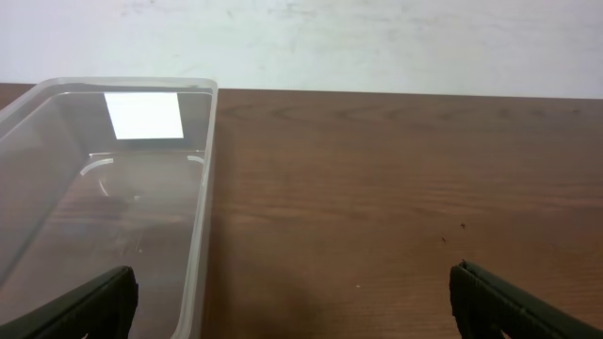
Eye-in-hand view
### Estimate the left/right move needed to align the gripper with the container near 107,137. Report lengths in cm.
left: 24.5

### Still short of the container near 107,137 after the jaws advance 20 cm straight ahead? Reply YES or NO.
YES

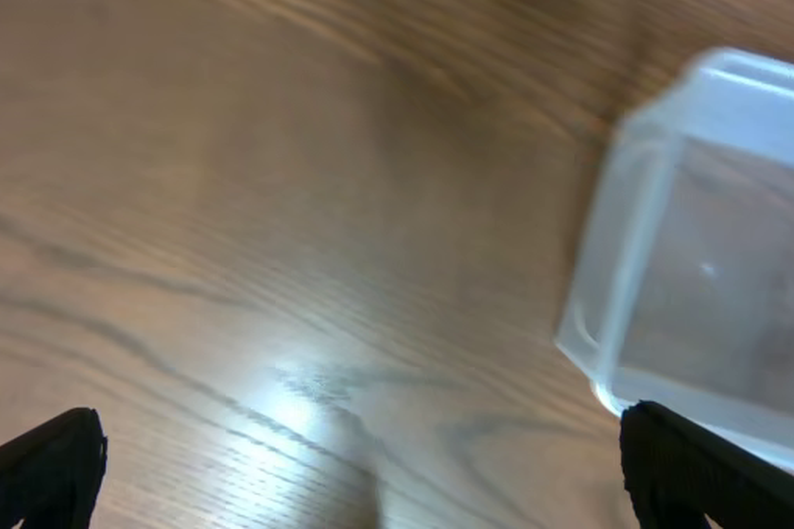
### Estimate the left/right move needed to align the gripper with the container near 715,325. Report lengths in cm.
right: 22.7

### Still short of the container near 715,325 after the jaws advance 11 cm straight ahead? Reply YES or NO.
YES

